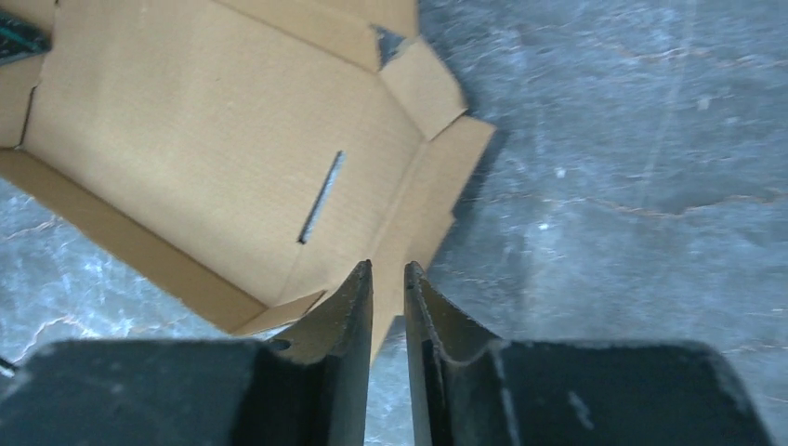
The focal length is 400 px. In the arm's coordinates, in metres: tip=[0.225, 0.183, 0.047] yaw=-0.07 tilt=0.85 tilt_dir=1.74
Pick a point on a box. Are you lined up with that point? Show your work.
Box: at (256, 160)
Going straight down, the gripper lands at: (409, 255)
Offset right in the picture ~ -0.080 m
Offset up in the picture ~ 0.044 m
Picture right, in the arm's axes = (cos(yaw), sin(yaw)) = (cos(-0.07), sin(-0.07)) = (0.998, -0.070)
Picture up, in the arm's axes = (-sin(yaw), cos(yaw)) = (0.070, 0.998)
Move = offset right * picture right + offset up * picture up = -0.080 * (0.998, -0.070) + 0.044 * (0.070, 0.998) = (-0.077, 0.050) m
New position = tip + move = (0.225, 0.183) + (-0.077, 0.050) = (0.148, 0.233) m
Distance to move = sqrt((-0.077)**2 + 0.050**2) = 0.092 m
Lined up (within 0.02 m)? 0.092 >= 0.02, so no
